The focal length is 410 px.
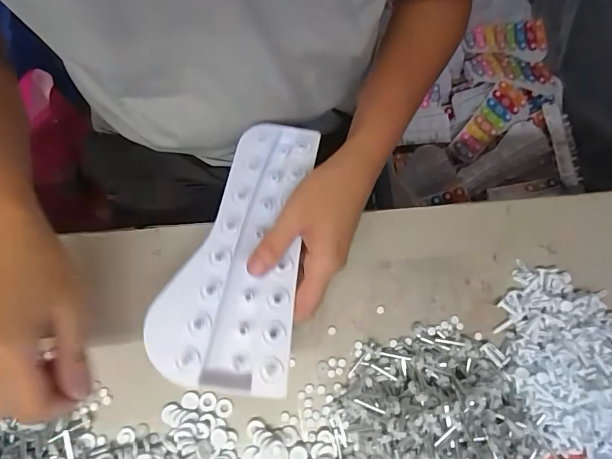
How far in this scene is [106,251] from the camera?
38.2 centimetres

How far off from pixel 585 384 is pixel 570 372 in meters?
0.01

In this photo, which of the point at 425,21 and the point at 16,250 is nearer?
the point at 16,250

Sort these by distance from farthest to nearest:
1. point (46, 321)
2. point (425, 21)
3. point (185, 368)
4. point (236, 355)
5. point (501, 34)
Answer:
point (501, 34)
point (425, 21)
point (236, 355)
point (185, 368)
point (46, 321)

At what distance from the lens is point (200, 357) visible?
0.32 m

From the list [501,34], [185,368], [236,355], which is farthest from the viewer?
[501,34]

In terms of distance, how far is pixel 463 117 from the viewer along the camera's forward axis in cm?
102.5

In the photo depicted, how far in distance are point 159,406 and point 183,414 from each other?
0.94 inches

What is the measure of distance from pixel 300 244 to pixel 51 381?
199 millimetres

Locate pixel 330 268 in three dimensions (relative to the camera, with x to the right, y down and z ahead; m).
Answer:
(0.020, 0.031, 0.328)

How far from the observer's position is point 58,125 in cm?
57.0

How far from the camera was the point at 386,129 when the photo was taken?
1.185ft

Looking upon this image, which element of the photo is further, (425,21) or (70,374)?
(425,21)

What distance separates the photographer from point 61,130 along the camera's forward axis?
573 mm

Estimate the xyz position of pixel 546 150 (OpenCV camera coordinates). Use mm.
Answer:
(567, -185, 976)

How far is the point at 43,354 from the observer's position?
0.890ft

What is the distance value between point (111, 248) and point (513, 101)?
0.99 metres

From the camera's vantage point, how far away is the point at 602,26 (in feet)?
3.14

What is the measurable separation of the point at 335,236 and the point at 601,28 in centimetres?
102.7

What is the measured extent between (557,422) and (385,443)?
0.523 feet

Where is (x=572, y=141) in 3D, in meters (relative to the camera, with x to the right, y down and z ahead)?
(0.627, -0.207, 0.976)

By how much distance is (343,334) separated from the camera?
398mm

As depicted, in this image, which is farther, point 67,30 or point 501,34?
point 501,34
